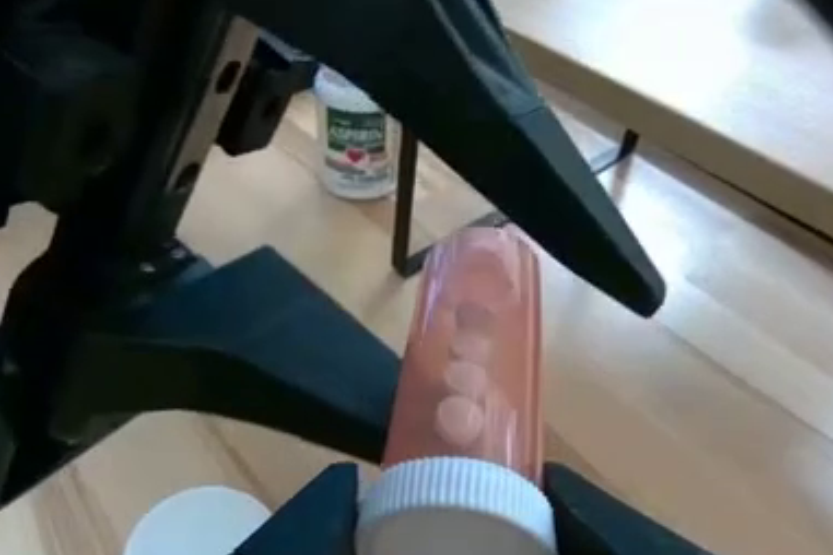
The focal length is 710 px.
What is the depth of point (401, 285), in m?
0.368
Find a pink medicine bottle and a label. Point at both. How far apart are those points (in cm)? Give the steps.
Pink medicine bottle: pixel (453, 536), depth ≈ 8.1 cm
Label: pixel (357, 130), depth ≈ 37.7 cm
Offset in the image plane ≈ 15.2 cm
Depth offset = 37.7 - 8.1 = 29.6 cm
Distance = sqrt(offset in the image plane^2 + depth offset^2) = sqrt(15.2^2 + 29.6^2) = 33.3 cm
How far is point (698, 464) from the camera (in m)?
0.301
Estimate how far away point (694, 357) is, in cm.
34.2
